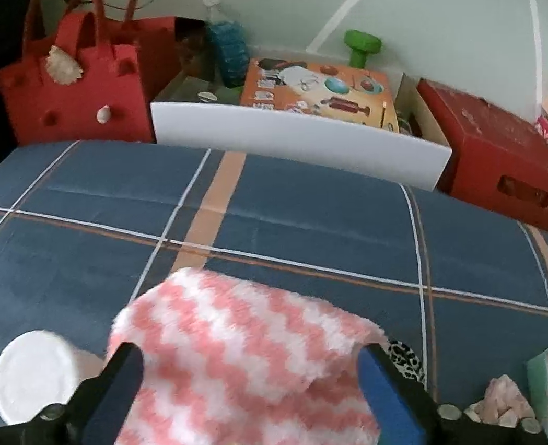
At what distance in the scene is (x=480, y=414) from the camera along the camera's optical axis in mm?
168

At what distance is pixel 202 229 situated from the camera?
287 millimetres

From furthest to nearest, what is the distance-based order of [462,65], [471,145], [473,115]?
1. [462,65]
2. [473,115]
3. [471,145]

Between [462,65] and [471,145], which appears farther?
[462,65]

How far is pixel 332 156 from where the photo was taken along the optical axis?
406 millimetres

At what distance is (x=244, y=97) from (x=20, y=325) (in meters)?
0.41

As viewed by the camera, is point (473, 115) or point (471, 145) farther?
point (473, 115)

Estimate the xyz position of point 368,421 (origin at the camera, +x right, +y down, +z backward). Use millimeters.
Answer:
(40, 78, -108)

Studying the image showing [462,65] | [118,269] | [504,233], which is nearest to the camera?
[118,269]

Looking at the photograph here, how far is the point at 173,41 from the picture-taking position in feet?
1.42

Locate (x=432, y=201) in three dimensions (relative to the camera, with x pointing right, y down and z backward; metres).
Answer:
(0.194, -0.030, -0.360)

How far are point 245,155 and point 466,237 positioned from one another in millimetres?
277

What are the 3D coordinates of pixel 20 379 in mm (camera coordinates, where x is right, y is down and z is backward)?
(-110, 65, -94)

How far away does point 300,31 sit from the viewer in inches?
22.68

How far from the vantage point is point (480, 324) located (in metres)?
0.24

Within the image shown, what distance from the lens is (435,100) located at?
519 millimetres

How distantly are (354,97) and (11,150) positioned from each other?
1.938 ft

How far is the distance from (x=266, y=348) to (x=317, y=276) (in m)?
0.16

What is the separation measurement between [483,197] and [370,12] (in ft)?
1.34

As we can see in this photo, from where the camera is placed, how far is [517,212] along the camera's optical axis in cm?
45.3

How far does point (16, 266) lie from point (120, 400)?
25.2 centimetres

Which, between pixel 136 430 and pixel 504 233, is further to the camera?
pixel 504 233

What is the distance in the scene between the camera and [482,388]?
0.660 feet
